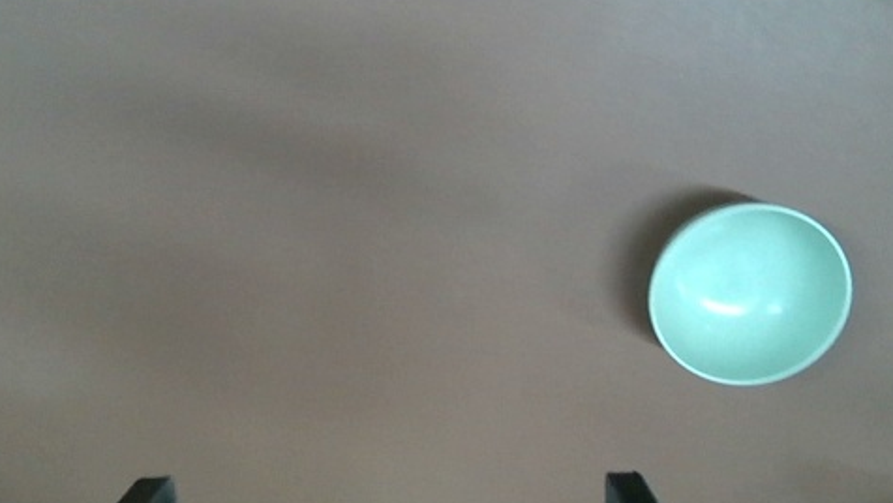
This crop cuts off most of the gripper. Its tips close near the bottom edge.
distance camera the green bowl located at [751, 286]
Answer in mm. About 538 mm.
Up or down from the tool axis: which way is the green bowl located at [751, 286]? Shift down.
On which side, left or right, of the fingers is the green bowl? Right, that's it.
